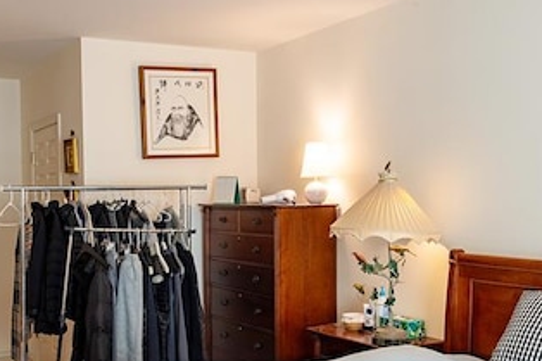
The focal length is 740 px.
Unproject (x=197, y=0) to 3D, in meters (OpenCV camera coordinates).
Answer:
(-0.39, -0.94, 3.97)

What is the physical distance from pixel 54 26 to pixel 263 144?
5.52 feet

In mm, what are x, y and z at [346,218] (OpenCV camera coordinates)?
(379, 196, 3813)

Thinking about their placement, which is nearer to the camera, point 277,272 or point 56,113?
point 277,272

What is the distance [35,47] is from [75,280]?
1814mm

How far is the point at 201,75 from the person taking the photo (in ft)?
17.1

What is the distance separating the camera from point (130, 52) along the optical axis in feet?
16.4

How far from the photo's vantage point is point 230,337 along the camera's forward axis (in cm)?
474

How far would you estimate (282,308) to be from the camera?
14.1 ft

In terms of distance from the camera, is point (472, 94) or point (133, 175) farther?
point (133, 175)

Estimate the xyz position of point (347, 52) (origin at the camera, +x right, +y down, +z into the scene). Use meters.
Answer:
(0.45, -0.75, 4.51)

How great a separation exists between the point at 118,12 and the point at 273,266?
5.54 feet

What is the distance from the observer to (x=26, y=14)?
4.14 meters

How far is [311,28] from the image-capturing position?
471cm

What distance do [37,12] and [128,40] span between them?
0.90 metres

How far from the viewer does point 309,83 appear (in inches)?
192

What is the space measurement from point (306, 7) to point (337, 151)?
0.90 metres

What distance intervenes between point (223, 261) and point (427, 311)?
4.91ft

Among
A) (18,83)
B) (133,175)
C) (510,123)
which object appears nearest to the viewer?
(510,123)

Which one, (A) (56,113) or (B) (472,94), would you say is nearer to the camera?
(B) (472,94)

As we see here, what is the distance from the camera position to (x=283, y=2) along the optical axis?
4.06 m

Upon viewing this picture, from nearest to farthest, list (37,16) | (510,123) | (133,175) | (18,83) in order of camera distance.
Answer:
(510,123)
(37,16)
(133,175)
(18,83)

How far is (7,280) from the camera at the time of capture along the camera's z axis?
6.40m
